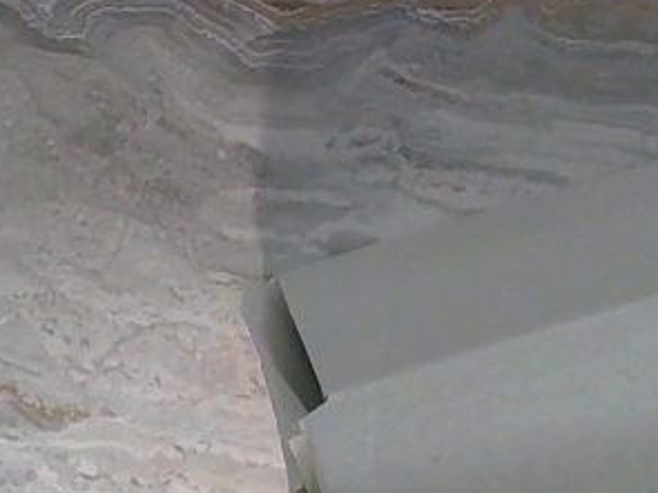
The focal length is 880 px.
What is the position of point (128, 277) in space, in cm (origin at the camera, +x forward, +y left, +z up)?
(21.8, 5.0, -0.8)

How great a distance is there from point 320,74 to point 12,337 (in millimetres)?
100

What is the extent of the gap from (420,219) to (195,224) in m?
0.057

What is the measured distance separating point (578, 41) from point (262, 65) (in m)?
0.081

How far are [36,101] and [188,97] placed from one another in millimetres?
37

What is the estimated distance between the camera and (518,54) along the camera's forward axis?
8.86 inches

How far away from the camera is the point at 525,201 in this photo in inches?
8.92

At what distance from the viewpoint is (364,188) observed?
8.76 inches

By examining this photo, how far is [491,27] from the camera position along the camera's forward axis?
0.224 m

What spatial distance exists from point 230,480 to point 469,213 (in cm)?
9.2

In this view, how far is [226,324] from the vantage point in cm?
22.1

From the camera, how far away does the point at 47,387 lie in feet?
0.712

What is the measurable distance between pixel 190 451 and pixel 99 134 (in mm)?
82

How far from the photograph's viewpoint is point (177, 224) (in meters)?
0.219

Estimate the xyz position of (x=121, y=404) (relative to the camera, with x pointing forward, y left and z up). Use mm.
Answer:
(219, 52, -40)

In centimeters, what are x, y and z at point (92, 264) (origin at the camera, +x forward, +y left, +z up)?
(21.7, 5.8, -0.5)

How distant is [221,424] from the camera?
221mm

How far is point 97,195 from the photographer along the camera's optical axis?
0.710 ft
